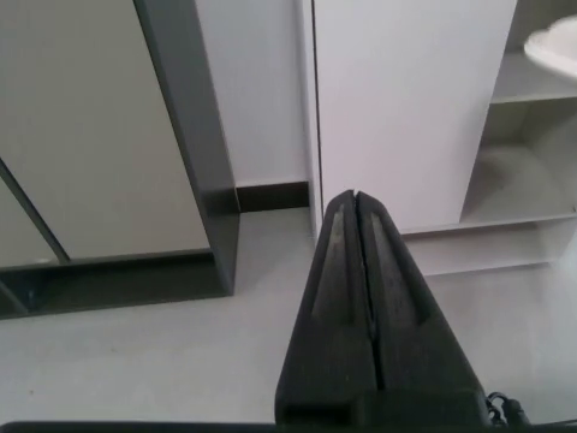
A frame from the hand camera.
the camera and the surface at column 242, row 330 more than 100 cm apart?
nope

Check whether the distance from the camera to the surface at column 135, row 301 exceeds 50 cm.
yep

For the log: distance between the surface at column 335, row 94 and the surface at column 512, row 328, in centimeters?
about 63.3 cm

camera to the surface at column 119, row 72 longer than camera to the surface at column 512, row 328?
nope

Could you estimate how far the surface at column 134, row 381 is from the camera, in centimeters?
about 78.6 cm

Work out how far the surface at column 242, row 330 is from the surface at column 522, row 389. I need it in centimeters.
about 57.4 cm

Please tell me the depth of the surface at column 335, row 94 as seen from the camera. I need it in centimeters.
about 58.8 cm

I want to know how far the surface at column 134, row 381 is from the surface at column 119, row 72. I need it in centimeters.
about 57.5 cm

